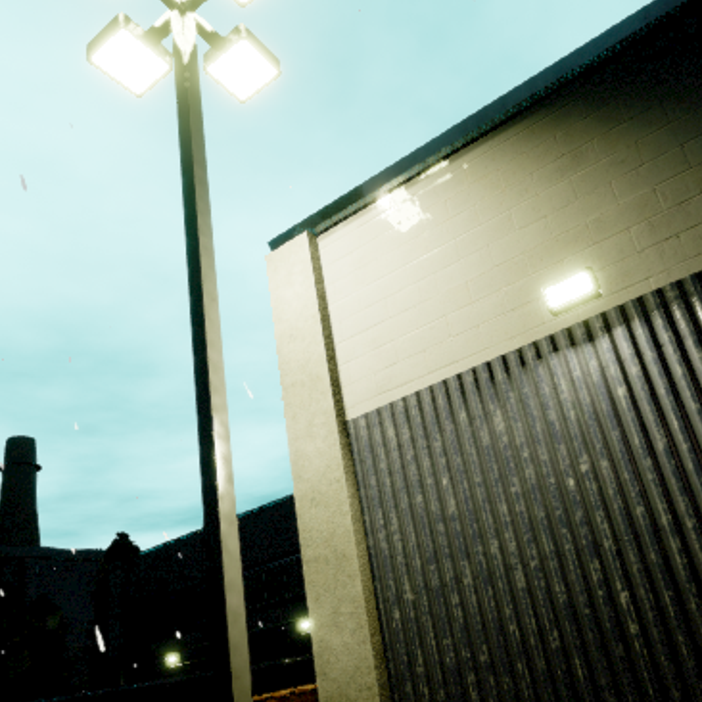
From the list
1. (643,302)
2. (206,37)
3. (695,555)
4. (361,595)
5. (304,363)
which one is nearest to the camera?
(695,555)

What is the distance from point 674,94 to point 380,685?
19.9 feet

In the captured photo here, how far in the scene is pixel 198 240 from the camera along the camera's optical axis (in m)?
5.81

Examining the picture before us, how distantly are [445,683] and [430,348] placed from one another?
3.23 m

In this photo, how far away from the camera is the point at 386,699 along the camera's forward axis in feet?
17.7

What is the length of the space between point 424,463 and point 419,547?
32.4 inches

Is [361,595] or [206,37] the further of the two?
[206,37]

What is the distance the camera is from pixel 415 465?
19.9 ft

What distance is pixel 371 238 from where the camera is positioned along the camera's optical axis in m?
7.37

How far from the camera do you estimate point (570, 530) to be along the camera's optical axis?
16.2 ft

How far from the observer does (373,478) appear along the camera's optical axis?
632cm

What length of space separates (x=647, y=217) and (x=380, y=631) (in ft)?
15.1

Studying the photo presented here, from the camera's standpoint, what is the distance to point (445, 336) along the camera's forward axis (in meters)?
6.31

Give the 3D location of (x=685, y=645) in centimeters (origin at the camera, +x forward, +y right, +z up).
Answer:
(416, 250, -219)

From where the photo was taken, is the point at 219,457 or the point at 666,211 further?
the point at 666,211

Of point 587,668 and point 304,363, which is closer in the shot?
point 587,668

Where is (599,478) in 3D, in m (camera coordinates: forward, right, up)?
(4.92, 2.11, -1.08)

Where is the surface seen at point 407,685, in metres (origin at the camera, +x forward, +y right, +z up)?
(5.38, 0.53, -3.10)

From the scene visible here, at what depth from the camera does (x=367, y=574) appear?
19.4 feet

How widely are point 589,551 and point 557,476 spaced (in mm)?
688

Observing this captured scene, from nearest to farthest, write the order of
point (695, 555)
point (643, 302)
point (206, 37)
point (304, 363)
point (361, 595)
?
point (695, 555), point (643, 302), point (361, 595), point (304, 363), point (206, 37)

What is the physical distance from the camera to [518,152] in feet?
21.2

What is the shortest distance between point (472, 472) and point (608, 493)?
1.28 m
